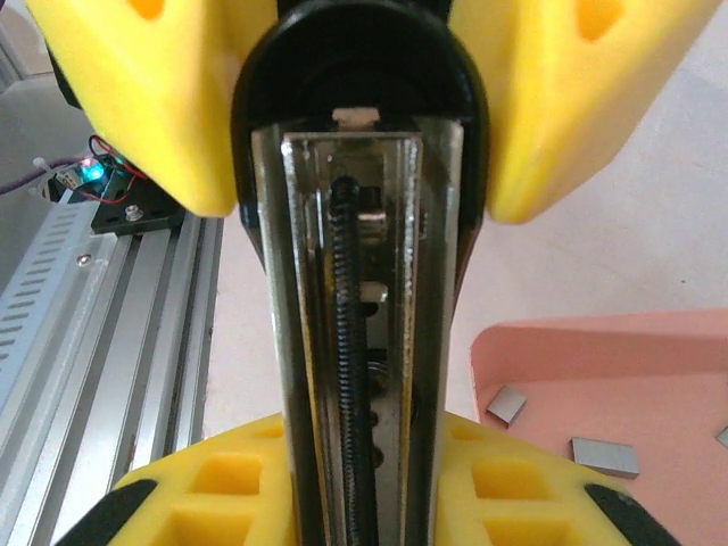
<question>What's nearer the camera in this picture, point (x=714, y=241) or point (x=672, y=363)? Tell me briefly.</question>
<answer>point (x=672, y=363)</answer>
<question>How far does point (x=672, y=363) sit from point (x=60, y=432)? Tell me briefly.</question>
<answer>My estimate is 31.2 cm.</answer>
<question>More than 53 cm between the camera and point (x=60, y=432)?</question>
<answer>no</answer>
